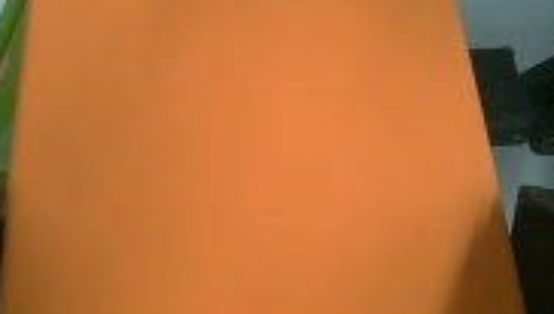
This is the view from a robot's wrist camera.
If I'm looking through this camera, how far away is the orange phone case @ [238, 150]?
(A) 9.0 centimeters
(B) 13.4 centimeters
(A)

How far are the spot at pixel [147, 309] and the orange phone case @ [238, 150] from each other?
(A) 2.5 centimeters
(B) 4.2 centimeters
(A)

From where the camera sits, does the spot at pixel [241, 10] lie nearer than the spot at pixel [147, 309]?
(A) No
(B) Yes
(A)

